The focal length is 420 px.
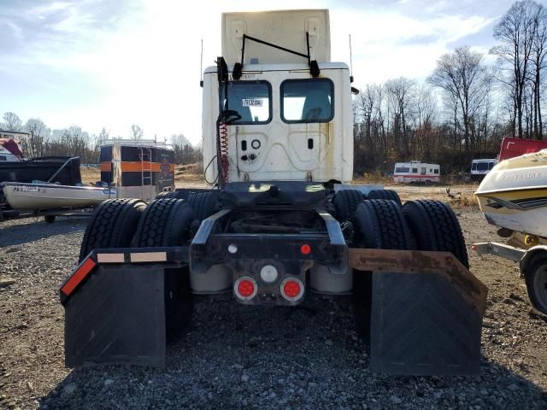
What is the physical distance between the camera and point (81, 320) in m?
2.82

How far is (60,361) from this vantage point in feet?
10.4

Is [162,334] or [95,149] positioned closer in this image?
[162,334]

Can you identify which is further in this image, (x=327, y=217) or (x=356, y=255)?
(x=327, y=217)

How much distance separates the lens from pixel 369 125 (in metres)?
62.1

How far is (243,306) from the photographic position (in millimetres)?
4336

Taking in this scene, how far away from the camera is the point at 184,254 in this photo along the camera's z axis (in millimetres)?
2721

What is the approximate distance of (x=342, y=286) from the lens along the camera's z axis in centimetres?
305

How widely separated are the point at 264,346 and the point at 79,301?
1.46 meters

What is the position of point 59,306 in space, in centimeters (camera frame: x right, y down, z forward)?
(-234, 111, 454)

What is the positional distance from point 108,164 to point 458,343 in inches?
639

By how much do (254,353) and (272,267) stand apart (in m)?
0.97

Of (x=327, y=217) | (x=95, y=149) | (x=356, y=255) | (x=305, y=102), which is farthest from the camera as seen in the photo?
(x=95, y=149)

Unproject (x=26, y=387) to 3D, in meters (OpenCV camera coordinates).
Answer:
(-1.66, 1.23, 2.79)

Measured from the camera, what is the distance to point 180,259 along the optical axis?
2.72m

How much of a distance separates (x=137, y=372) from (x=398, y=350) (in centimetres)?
181

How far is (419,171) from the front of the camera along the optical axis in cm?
4041

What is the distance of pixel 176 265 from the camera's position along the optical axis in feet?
9.07

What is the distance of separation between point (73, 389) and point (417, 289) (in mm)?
2357

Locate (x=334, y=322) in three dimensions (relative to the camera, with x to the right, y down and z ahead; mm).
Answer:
(576, 1108, 3918)

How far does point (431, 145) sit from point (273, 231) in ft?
189

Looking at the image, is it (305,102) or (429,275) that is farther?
(305,102)

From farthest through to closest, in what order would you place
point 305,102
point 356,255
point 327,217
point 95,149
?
point 95,149
point 305,102
point 327,217
point 356,255
